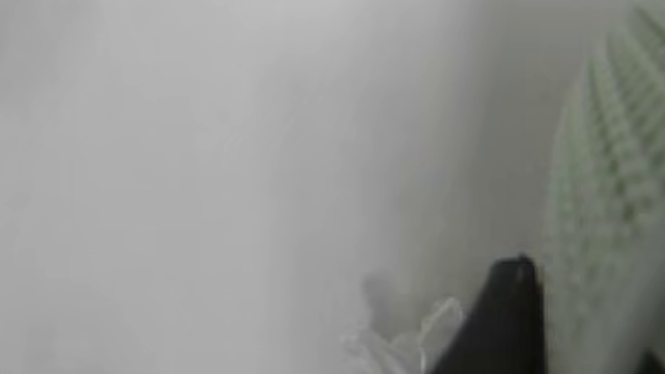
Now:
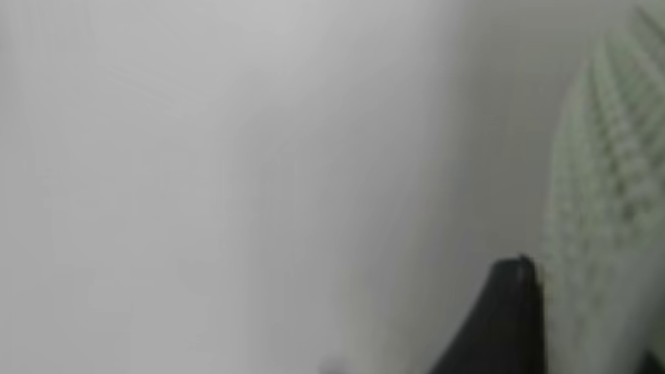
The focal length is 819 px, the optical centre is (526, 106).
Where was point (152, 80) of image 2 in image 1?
[211, 7]
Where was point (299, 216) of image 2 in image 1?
[345, 136]
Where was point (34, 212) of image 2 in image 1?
[103, 131]
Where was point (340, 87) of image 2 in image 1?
[382, 14]
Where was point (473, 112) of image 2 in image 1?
[505, 39]
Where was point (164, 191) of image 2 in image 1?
[222, 111]
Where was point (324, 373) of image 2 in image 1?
[368, 285]
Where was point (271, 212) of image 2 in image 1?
[319, 133]
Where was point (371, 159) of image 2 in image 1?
[411, 83]
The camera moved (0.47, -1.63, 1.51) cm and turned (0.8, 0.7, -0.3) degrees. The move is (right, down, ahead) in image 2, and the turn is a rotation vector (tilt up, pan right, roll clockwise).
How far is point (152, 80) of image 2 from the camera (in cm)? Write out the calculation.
Match in image 1: (211, 7)
Lens distortion: small
Without the rotation = (211, 7) rotated by (-0.8, -0.7, 0.3) degrees = (200, 16)
Shift in y = 16 - 80 = -64 px
Pixels from centre = 16 - 106 = -90 px
Depth = (focal length · move down - pixels from centre · move ahead) / shift = (819 · (-1.63) - (-90) · 1.51) / (-64) = (-1334.97 - (-135.9)) / (-64) = -1199.07 / (-64) = 18.7 cm
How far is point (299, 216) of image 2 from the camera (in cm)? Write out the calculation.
Match in image 1: (345, 136)
Lens distortion: small
Without the rotation = (345, 136) rotated by (-0.8, -0.7, 0.3) degrees = (334, 147)
Shift in y = 147 - 216 = -69 px
Pixels from centre = 147 - 106 = 41 px
Depth = (focal length · move down - pixels from centre · move ahead) / shift = (819 · (-1.63) - 41 · 1.51) / (-69) = (-1334.97 - 61.91) / (-69) = -1396.88 / (-69) = 20.2 cm
